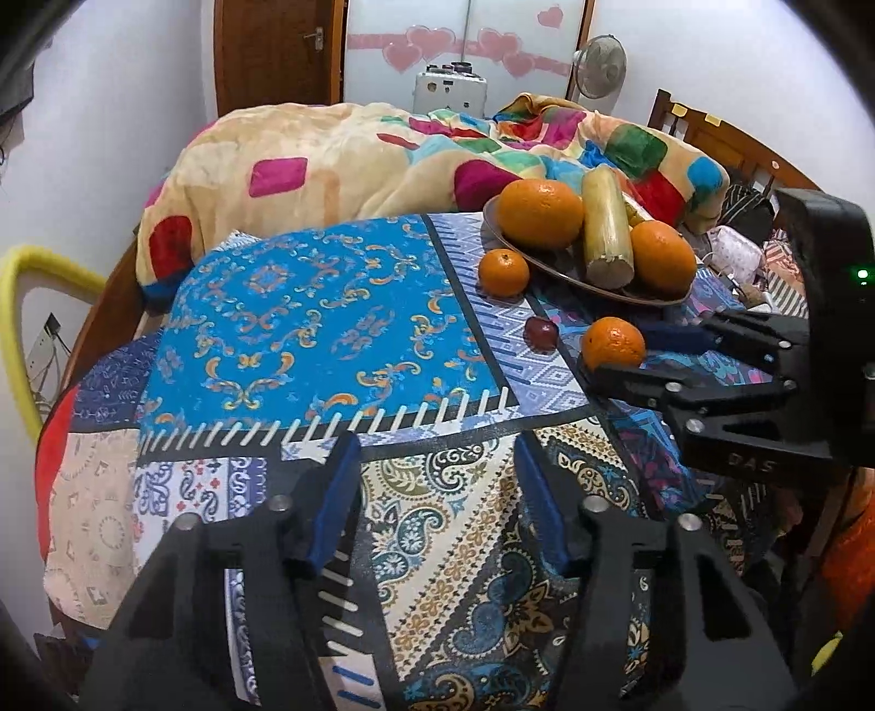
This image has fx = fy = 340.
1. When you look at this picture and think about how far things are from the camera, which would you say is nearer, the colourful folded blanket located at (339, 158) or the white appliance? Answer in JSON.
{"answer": "colourful folded blanket"}
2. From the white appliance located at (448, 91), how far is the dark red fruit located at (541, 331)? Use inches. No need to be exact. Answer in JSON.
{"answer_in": 66}
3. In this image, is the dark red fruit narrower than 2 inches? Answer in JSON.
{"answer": true}
